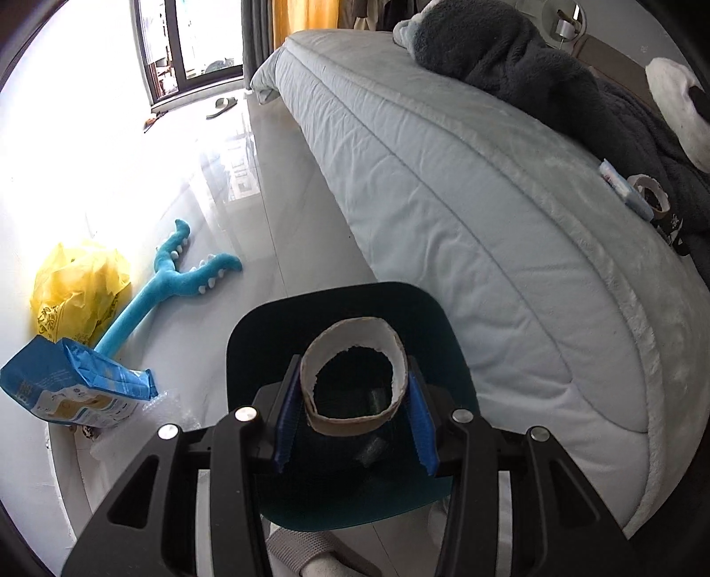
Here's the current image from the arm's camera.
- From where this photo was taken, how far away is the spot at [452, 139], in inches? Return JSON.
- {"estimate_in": 7.9}
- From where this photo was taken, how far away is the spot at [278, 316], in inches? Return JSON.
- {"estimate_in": 10.3}
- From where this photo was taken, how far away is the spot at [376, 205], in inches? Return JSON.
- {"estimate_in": 12.7}
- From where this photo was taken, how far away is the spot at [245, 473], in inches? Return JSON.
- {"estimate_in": 2.0}
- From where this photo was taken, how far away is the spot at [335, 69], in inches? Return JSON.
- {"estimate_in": 14.1}
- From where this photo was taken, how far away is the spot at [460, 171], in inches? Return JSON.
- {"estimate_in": 7.9}
